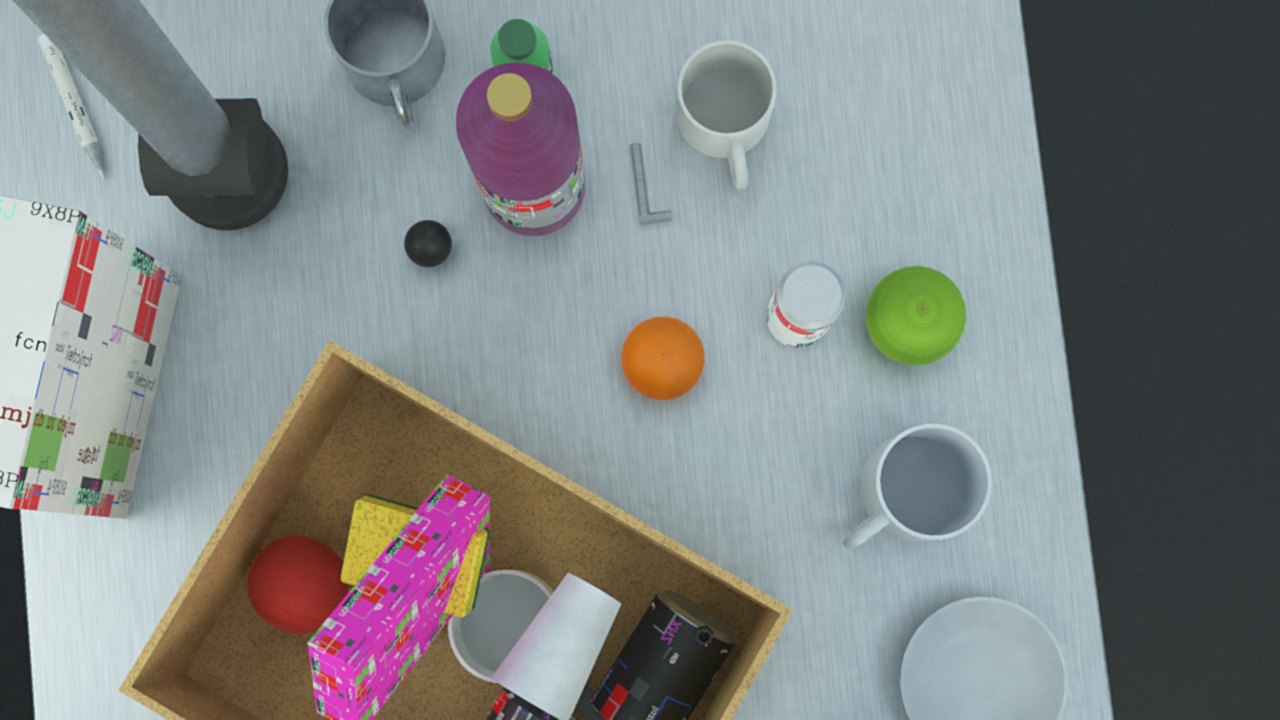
Query: How far off is the point at x=309, y=675 from whoever took this picture (metres)? Tell me briefly.
Result: The depth is 1.57 metres.
Query: Determine the distance from the ball at x=428, y=243 to the can at x=664, y=663. Report lengths in metres. Tell me briefly.
Result: Estimated: 0.39 metres.
Query: is the can at x=664, y=663 closer than 2 metres to the camera
True or false?
Result: true
